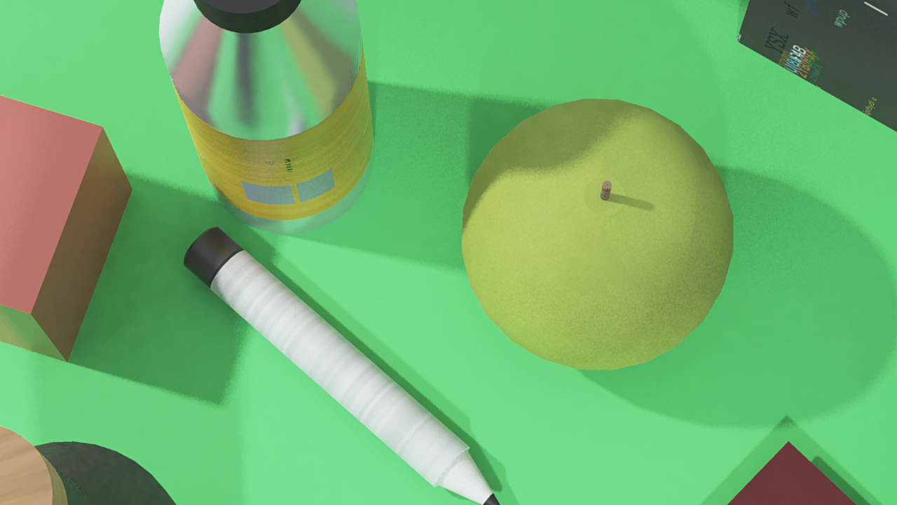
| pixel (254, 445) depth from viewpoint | 652 mm |
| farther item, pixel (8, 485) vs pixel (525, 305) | Pixel (525, 305) |
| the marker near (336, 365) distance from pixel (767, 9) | 170 mm |
